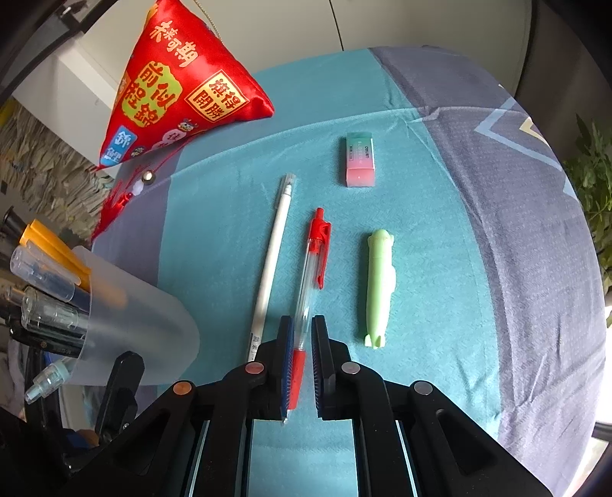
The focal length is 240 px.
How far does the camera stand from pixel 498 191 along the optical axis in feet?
0.403

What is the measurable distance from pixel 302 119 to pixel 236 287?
0.520ft

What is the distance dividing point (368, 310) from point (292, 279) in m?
0.052

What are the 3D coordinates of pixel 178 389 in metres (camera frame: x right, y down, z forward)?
(-0.042, 0.043, 0.062)

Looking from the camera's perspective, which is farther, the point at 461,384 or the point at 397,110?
the point at 397,110

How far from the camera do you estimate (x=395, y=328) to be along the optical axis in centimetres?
12.1

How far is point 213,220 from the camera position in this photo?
0.588 ft

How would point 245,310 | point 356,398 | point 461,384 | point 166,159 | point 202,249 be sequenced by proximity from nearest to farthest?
point 356,398, point 461,384, point 245,310, point 202,249, point 166,159

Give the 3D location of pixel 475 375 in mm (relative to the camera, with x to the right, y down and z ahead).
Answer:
(99, 66, 97)

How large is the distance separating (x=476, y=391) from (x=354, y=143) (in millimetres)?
183

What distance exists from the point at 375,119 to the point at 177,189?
0.198m

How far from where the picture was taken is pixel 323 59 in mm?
226

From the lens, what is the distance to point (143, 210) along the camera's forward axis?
0.215 metres

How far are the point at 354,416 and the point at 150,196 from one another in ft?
0.906

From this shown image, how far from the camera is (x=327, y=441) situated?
0.108 meters

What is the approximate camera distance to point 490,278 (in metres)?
0.111

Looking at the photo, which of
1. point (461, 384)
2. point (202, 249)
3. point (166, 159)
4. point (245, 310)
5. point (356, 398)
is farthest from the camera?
point (166, 159)

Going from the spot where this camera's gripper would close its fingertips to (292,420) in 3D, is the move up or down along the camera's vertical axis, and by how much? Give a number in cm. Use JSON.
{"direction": "down", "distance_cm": 5.9}

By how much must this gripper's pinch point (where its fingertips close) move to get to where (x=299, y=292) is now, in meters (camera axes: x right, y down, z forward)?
(-0.004, -0.018, 0.012)

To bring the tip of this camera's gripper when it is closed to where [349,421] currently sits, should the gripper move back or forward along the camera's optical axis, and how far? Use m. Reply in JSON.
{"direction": "back", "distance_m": 0.019}

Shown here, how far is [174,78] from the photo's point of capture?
0.139 meters

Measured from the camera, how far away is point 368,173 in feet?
0.476

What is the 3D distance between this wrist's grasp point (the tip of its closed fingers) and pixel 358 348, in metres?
0.033

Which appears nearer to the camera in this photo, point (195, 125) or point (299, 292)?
point (299, 292)

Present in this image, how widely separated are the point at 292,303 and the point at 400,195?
0.327ft

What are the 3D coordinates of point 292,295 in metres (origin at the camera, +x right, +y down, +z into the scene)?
(-0.007, 0.021, 0.144)

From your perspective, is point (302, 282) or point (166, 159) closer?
point (302, 282)
